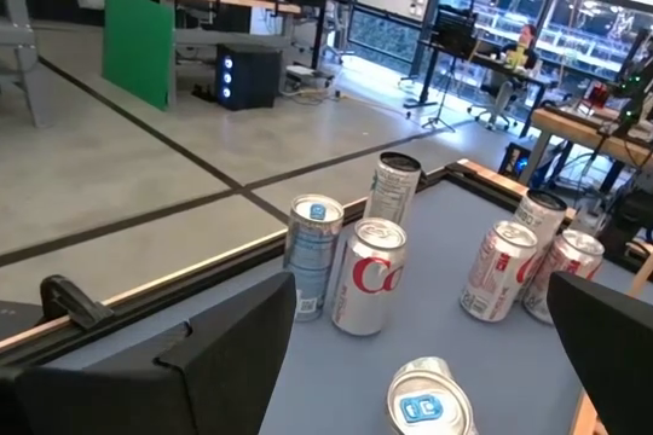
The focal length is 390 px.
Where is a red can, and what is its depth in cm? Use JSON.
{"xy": [375, 251], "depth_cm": 38.6}
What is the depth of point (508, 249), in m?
0.458
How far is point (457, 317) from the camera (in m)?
0.514
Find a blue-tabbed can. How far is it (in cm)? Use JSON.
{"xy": [316, 210], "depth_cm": 39.6}
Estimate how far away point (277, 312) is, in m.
0.092
